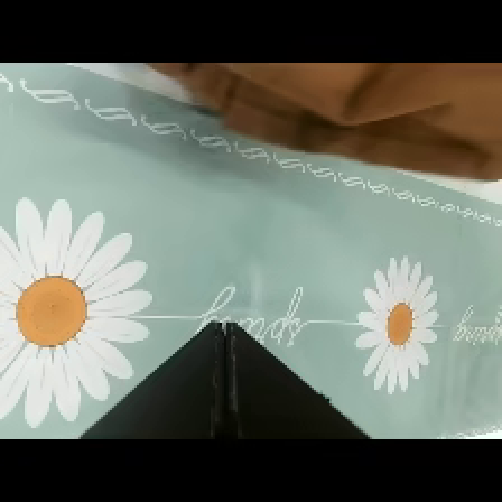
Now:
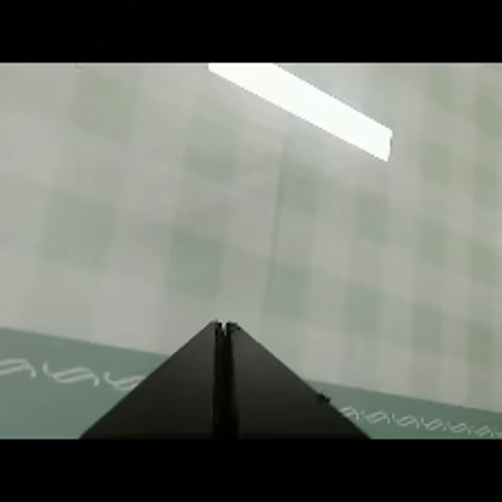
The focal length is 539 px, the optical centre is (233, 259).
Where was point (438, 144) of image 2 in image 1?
out of view
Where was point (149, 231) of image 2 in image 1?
out of view
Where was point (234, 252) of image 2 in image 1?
out of view
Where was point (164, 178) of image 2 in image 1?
out of view
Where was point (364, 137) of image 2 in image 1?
out of view
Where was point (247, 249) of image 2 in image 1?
out of view
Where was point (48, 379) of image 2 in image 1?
out of view
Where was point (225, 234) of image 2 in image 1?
out of view
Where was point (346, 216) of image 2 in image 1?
out of view
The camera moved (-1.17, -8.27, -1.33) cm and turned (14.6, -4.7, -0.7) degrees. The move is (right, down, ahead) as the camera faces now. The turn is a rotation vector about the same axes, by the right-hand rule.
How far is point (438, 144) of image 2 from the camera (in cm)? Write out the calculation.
Same point in image 1: out of view, so can't triangulate
Depth by eye ≈ 51.5 cm
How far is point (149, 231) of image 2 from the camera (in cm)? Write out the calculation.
Same point in image 1: out of view, so can't triangulate
Depth by eye ≈ 33.6 cm
